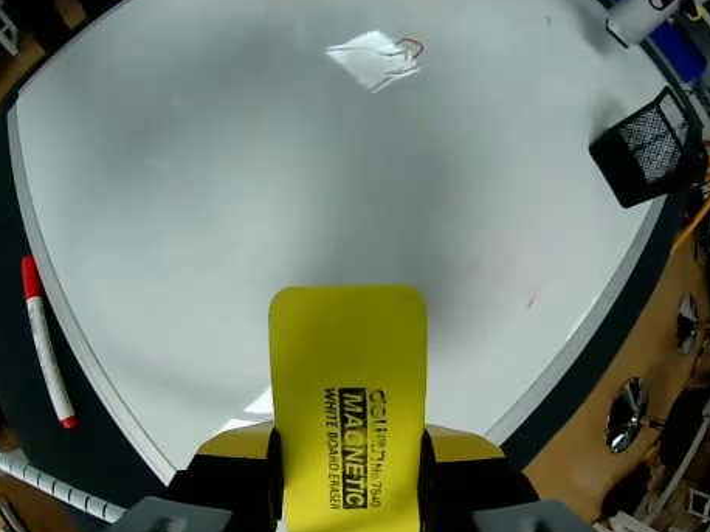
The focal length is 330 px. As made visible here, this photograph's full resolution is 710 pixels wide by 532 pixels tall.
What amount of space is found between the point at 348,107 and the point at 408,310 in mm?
176

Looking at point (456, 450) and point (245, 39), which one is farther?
point (245, 39)

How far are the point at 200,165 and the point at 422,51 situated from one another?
20.0 centimetres

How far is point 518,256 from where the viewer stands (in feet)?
0.695

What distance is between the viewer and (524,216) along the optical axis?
8.56 inches

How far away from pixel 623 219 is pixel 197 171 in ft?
1.201

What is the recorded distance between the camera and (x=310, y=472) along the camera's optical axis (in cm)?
8.2

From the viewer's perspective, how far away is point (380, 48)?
0.227 meters

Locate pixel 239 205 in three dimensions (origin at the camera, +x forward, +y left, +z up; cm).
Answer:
(19.5, 7.3, 3.9)

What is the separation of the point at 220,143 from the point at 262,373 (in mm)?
154

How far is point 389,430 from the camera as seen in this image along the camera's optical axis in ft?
0.280

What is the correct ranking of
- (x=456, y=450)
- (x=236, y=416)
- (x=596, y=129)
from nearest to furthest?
(x=456, y=450) < (x=236, y=416) < (x=596, y=129)

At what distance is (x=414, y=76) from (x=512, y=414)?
264 millimetres

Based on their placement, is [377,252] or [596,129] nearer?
[377,252]

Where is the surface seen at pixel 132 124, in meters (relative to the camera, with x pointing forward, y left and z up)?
(0.196, 0.173, 0.114)

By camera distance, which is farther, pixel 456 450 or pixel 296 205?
pixel 296 205

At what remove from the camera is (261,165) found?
20.1 centimetres

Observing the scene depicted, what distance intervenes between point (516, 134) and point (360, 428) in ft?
0.815

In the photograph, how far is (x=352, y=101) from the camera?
8.49 inches

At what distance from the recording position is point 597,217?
0.228 metres

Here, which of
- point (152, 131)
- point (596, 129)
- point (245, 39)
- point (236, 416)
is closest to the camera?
point (236, 416)

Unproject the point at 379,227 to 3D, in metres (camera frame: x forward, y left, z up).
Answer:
(0.203, -0.015, 0.024)

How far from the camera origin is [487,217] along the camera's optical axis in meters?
0.213
